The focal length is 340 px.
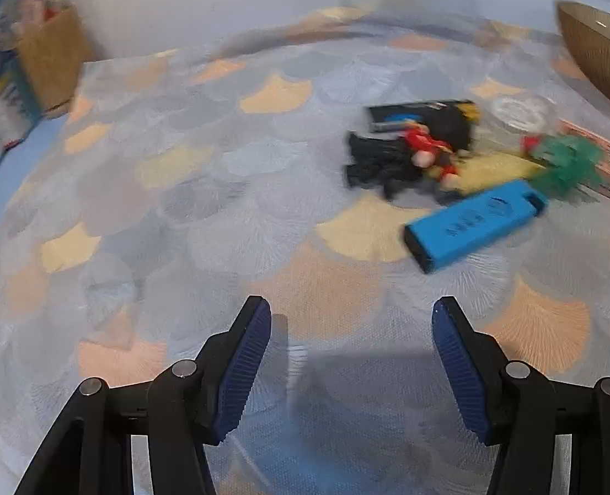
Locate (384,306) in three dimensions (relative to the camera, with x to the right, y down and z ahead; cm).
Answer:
(3.2, 2.5, 13.7)

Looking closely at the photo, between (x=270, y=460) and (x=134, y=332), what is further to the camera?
(x=134, y=332)

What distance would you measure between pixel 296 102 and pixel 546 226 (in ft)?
0.612

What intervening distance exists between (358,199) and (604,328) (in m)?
0.143

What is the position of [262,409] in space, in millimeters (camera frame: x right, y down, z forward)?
(-17, 61, 118)

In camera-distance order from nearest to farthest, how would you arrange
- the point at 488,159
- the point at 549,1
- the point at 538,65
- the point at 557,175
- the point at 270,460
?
the point at 270,460
the point at 557,175
the point at 488,159
the point at 538,65
the point at 549,1

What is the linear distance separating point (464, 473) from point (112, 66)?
453 millimetres

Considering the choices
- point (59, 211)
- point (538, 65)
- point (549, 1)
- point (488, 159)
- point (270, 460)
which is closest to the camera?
point (270, 460)

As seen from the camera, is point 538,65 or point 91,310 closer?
point 91,310

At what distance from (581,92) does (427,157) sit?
0.243 m

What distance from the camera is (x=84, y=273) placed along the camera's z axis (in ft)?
0.546

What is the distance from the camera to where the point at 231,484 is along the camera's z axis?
101mm

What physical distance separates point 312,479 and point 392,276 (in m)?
0.091

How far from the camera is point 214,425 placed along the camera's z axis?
6.8cm

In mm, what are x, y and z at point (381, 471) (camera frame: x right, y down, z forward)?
(24, 79, 98)

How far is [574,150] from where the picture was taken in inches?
4.85

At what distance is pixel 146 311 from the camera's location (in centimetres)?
14.8

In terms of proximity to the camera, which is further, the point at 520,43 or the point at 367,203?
the point at 520,43

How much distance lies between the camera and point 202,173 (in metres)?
0.202

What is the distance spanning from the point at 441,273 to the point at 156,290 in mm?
134

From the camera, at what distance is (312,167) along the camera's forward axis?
19.2cm

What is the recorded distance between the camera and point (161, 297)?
0.499 feet

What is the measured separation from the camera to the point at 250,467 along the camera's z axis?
0.105 meters
